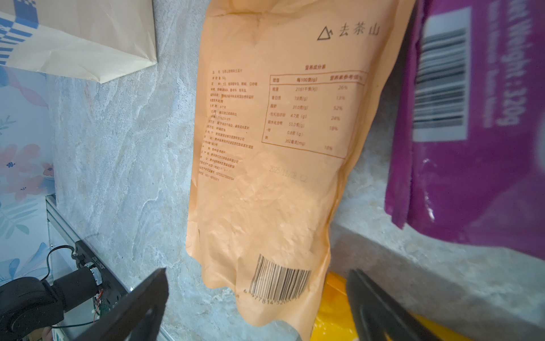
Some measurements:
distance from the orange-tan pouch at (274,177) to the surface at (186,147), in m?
0.138 meters
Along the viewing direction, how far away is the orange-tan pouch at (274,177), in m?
0.147 meters
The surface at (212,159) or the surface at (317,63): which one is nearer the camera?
The surface at (317,63)
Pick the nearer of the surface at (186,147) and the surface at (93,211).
The surface at (186,147)
